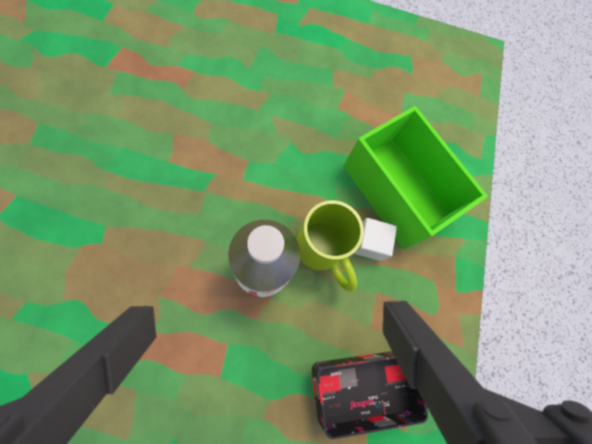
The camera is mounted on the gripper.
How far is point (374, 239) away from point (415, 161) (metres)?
0.15

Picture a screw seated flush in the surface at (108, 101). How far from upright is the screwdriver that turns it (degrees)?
0

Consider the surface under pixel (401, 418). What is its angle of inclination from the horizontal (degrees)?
90

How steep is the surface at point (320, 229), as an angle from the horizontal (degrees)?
0

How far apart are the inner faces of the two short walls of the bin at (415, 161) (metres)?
0.14

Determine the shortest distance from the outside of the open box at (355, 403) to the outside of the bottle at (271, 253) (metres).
0.10

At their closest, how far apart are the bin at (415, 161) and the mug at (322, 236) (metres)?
0.06

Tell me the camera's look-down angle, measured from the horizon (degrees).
73

